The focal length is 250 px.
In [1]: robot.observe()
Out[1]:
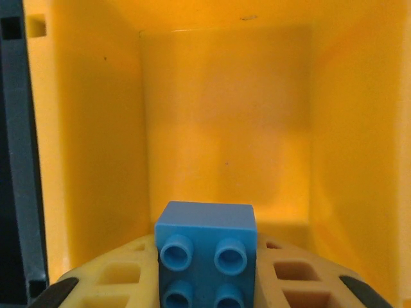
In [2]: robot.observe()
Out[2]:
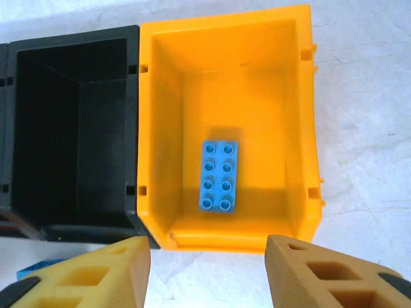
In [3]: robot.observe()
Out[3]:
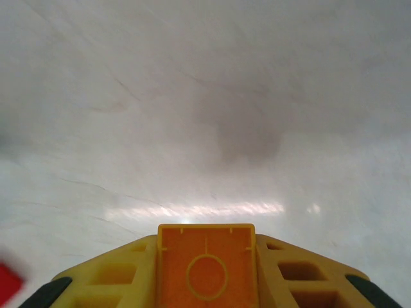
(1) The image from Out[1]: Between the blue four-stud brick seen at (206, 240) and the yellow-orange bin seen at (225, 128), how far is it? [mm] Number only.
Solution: 86
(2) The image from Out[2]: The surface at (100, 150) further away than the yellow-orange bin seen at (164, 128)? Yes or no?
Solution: yes
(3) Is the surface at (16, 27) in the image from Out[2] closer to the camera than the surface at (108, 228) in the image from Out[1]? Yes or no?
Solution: no
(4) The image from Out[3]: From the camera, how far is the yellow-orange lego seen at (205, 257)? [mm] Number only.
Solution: 72
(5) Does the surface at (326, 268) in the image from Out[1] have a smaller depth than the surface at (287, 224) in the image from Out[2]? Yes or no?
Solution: yes
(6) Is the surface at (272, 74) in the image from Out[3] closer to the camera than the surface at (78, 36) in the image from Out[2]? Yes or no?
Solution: yes
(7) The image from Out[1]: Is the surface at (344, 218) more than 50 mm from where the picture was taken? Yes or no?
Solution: yes
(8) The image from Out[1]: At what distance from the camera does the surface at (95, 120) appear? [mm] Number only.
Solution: 101
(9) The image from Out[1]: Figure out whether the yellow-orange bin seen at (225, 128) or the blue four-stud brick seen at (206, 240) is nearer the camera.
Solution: blue four-stud brick
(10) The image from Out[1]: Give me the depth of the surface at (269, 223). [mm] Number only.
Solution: 154
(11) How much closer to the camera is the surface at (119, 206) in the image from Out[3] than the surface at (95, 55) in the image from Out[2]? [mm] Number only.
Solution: 47
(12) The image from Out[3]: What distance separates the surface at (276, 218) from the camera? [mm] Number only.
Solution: 157
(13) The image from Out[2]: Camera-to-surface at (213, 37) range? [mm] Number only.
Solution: 194
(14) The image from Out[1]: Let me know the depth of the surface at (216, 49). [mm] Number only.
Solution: 146
